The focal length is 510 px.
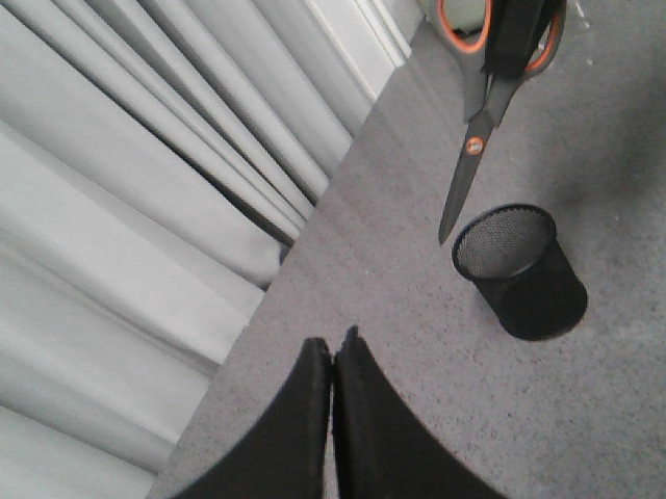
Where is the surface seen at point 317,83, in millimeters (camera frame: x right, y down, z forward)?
(-30, -272, 961)

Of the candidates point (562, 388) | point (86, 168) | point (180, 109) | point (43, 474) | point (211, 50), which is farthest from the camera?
point (211, 50)

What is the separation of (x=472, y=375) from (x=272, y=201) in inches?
18.03

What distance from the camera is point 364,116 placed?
3.427 feet

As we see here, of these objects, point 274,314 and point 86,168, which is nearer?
point 86,168

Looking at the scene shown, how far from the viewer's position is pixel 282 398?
3.35 inches

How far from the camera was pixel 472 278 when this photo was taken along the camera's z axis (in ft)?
1.429

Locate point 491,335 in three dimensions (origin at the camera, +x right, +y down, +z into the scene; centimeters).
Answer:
(15.2, 10.2, 49.6)

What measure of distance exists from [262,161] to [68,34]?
1.043 feet

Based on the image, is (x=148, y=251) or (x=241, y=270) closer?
(x=148, y=251)

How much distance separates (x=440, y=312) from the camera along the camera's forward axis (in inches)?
21.86

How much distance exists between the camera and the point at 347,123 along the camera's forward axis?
1012 mm

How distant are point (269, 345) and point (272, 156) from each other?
34.8cm

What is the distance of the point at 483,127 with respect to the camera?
1.083 feet

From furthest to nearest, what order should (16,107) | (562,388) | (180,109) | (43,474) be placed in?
(180,109), (16,107), (43,474), (562,388)

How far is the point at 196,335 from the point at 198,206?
0.185 m

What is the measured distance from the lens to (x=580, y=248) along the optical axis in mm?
507

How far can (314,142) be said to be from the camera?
0.948 metres

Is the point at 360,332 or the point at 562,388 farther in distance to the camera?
the point at 360,332

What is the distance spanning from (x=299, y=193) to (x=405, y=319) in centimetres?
37.1

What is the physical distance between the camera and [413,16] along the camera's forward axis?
1.199 meters

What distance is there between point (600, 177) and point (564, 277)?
0.188 meters

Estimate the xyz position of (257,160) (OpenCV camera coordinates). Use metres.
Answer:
(-0.122, -0.110, 0.822)
